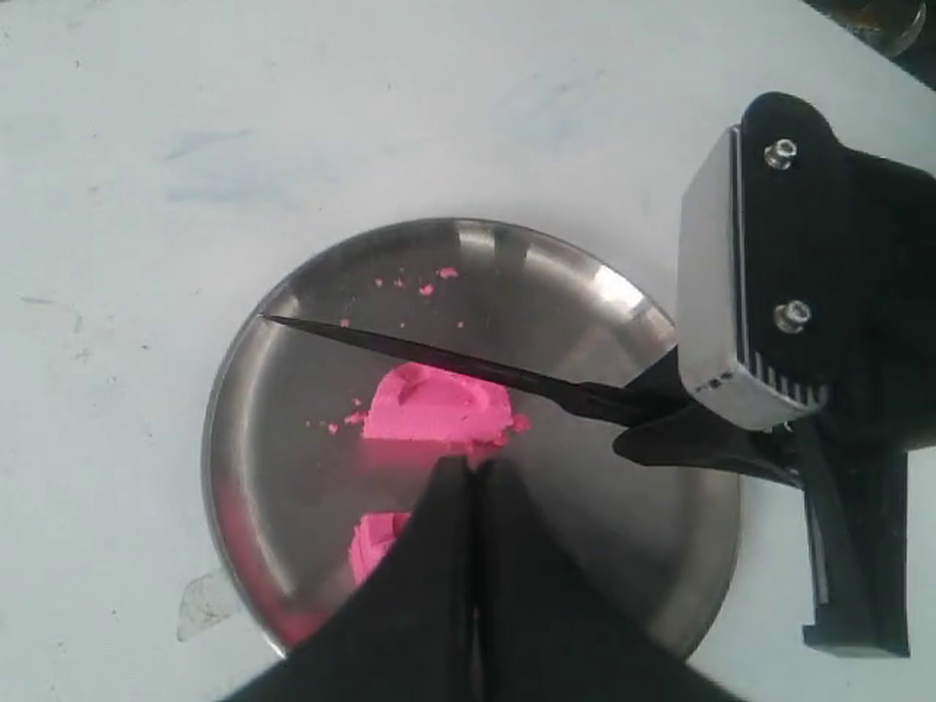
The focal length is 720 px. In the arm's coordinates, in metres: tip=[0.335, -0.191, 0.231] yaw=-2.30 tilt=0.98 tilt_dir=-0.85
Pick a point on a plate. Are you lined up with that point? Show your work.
Plate: pixel (531, 303)
Where the gripper would land, going straight down: (377, 696)
Error right in the picture: about 0.074 m
Error up in the picture: about 0.202 m
Picture right, in the arm's axes = (cos(yaw), sin(yaw)) = (cos(-2.30), sin(-2.30)) = (-0.666, -0.746)
Picture up, in the arm's axes = (-sin(yaw), cos(yaw)) = (0.746, -0.666)
Move = error right * picture right + error up * picture up = 0.074 * (-0.666, -0.746) + 0.202 * (0.746, -0.666) = (0.101, -0.190) m
Goal = tip + move = (0.335, -0.191) + (0.101, -0.190) = (0.436, -0.381) m
Length of the move = sqrt(0.101^2 + (-0.190)^2) = 0.215 m
Lined up (within 0.02 m)? 0.215 >= 0.02, so no
